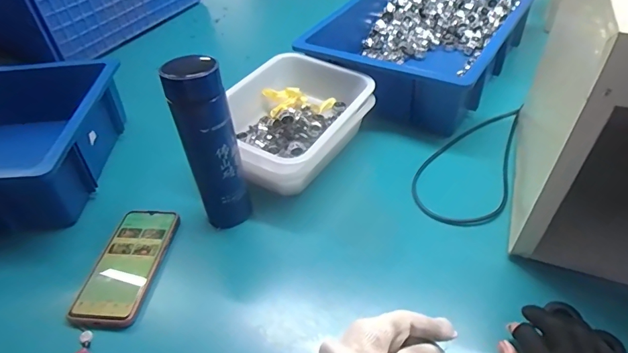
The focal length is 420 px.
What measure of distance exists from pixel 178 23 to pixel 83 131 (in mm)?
713

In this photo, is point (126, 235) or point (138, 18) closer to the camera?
point (126, 235)

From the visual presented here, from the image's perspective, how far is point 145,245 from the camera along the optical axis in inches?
22.32

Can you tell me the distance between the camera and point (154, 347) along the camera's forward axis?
0.75 metres

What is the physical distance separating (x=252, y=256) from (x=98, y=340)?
1.007 feet

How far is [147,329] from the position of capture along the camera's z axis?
74.6cm

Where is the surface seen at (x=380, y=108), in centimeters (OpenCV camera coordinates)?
(10.8, -11.1, 68.6)

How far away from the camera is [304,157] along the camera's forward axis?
1.856 ft

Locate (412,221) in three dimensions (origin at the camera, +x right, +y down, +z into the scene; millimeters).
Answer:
(155, 71, 662)

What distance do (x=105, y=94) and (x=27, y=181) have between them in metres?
0.22

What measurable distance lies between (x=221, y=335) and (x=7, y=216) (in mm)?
390

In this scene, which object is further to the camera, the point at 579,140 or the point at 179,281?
the point at 179,281

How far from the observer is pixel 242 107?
2.260 ft

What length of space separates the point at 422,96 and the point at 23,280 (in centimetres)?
70.3

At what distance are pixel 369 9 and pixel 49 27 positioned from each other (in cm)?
75.0

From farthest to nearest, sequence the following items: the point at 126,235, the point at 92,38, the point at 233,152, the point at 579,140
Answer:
the point at 92,38 > the point at 126,235 > the point at 233,152 > the point at 579,140

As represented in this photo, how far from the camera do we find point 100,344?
71.9 cm

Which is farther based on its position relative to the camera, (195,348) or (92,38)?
(92,38)

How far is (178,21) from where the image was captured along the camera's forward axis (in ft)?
4.12

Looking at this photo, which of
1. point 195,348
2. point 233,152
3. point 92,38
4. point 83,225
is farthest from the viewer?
point 92,38

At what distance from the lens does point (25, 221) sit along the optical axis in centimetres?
61.9

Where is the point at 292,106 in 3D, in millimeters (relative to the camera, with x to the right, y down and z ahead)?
(-36, -118, 709)

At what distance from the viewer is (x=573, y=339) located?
37.0 centimetres
